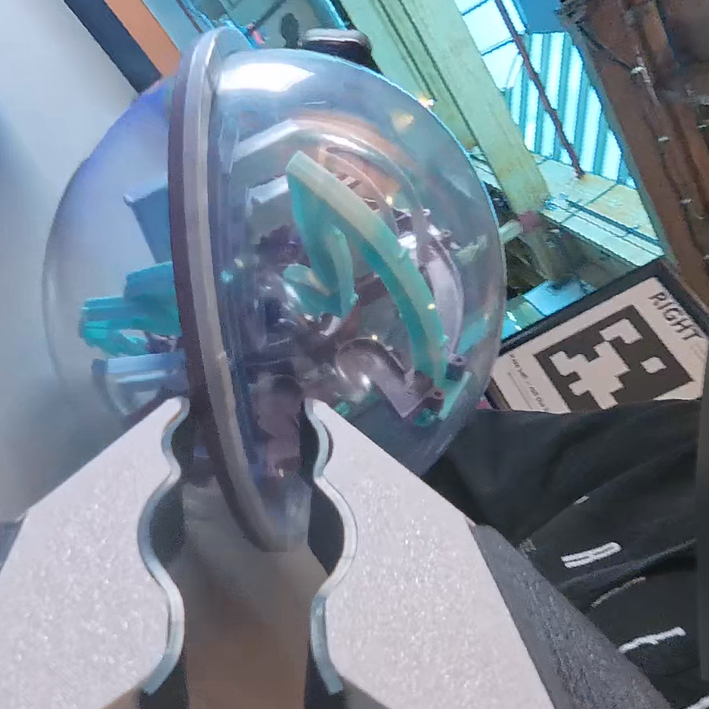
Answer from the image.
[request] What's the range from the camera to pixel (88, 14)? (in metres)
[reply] Approximately 0.744 metres.
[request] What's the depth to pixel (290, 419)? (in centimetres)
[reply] Roughly 15.4 centimetres from the viewpoint.
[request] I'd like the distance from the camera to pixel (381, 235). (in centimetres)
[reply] Looks like 16.2 centimetres.
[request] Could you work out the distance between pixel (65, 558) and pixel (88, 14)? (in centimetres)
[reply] Approximately 83.1 centimetres.
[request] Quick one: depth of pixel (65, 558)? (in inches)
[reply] I'd say 3.1 inches.
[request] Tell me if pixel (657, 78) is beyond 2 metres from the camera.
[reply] Yep.
